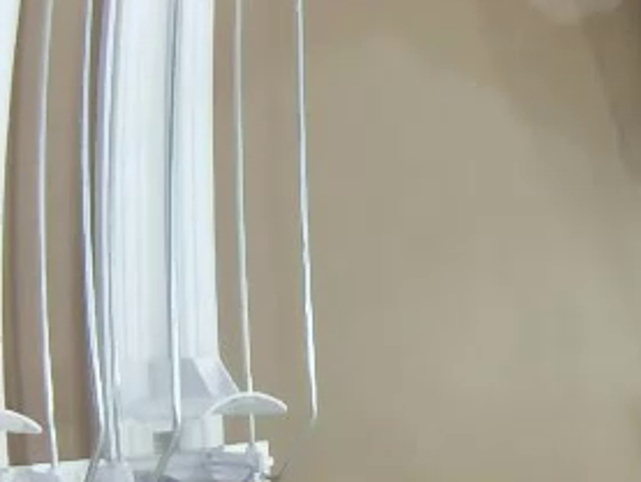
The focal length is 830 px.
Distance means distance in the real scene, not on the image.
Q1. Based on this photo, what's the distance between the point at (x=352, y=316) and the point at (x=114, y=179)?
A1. 17.4 cm

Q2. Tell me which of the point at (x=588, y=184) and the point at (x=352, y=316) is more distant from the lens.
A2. the point at (x=588, y=184)

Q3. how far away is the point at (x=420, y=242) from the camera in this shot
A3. 55.7 cm

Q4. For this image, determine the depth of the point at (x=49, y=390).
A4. 36.5 cm

